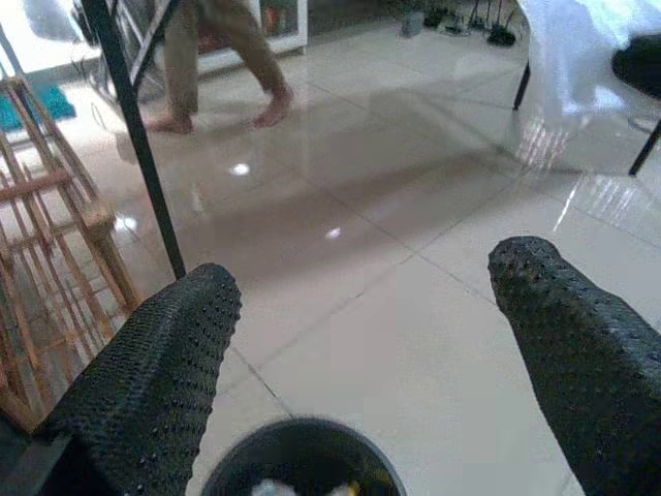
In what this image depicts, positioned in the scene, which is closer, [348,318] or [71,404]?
[71,404]

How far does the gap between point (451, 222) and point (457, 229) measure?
0.101 ft

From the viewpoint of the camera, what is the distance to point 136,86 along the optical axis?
66.7cm

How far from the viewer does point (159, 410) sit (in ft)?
0.206

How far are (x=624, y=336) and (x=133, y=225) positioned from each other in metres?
1.234

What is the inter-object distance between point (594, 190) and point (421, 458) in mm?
1054

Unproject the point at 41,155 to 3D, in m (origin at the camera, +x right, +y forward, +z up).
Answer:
(-0.436, 0.627, 0.145)

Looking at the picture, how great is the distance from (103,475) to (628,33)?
23.2cm

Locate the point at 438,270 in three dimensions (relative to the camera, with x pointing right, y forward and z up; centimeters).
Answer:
(26.4, 105.8, -4.7)

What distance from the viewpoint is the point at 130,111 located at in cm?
58.9

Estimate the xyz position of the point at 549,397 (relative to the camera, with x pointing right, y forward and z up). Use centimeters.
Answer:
(3.9, 7.6, -2.6)

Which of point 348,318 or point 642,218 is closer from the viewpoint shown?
point 348,318

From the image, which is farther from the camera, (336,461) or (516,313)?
(336,461)

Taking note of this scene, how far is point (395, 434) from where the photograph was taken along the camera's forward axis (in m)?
0.780

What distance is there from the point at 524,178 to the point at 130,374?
1474mm

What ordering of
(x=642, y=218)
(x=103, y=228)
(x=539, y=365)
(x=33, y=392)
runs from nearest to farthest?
(x=539, y=365), (x=103, y=228), (x=33, y=392), (x=642, y=218)

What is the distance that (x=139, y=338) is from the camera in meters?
0.066

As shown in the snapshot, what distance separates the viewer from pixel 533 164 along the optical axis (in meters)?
1.416

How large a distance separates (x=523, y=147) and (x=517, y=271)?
1.590 m

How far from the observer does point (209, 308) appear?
8.3 centimetres

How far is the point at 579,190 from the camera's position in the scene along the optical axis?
1.330m

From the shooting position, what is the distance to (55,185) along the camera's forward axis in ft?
1.776

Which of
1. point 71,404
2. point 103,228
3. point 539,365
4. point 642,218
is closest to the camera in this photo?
point 71,404
